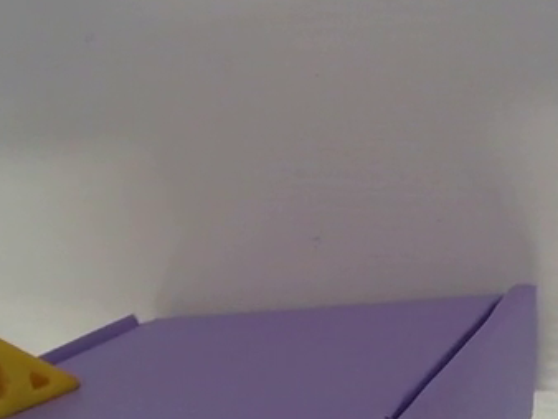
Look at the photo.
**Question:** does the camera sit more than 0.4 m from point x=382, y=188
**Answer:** Nope.

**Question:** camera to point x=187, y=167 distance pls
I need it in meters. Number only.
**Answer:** 0.256

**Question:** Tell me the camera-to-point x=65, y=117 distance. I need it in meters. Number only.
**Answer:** 0.286

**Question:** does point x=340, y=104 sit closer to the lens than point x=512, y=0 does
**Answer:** Nope.

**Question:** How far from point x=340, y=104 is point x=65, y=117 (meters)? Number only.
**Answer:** 0.129

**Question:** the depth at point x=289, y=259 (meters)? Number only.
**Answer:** 0.235

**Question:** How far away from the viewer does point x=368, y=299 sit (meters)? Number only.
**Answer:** 0.221

